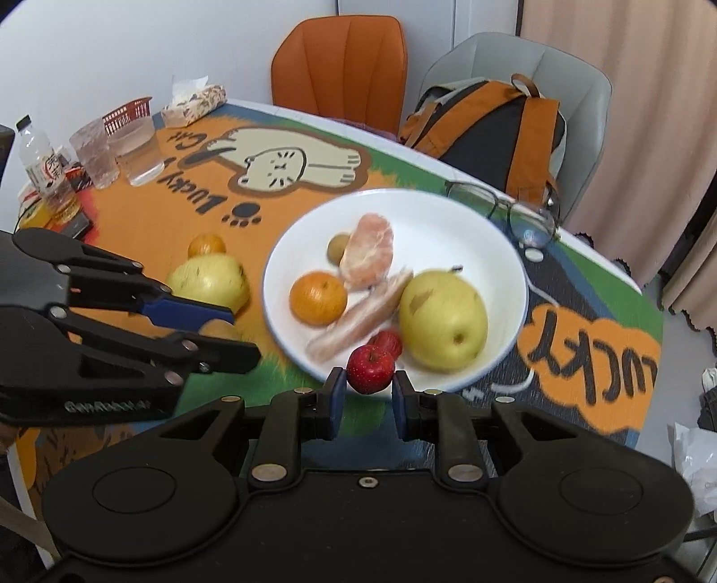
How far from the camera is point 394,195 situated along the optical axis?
31.1 centimetres

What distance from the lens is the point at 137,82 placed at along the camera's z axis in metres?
0.616

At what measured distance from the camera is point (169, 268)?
318 mm

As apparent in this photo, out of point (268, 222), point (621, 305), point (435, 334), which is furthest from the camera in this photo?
point (268, 222)

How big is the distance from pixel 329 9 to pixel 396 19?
327 millimetres

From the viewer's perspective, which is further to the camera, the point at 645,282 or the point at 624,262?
the point at 624,262

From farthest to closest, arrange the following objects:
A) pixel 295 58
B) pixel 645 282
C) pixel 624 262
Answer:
pixel 624 262, pixel 645 282, pixel 295 58

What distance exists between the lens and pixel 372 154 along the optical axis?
442 mm

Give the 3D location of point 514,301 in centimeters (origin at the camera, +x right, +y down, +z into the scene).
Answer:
(11.0, 0.4, 23.3)

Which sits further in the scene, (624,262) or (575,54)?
(624,262)

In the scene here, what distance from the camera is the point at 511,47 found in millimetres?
564

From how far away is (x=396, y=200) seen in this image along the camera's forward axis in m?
0.311

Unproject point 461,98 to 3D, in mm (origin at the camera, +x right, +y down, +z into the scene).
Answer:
(197, -416, 597)

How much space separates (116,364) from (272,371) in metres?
0.160

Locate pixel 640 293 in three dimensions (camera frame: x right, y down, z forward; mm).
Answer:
(301, -3, 279)

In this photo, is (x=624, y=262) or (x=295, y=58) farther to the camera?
(x=624, y=262)

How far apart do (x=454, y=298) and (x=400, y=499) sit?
158mm

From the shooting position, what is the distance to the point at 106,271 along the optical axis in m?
0.136

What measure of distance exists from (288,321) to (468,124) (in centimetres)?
54.7

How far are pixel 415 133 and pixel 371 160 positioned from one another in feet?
0.893

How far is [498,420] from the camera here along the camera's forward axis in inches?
3.19

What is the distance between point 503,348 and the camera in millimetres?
206

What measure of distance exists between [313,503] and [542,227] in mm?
359
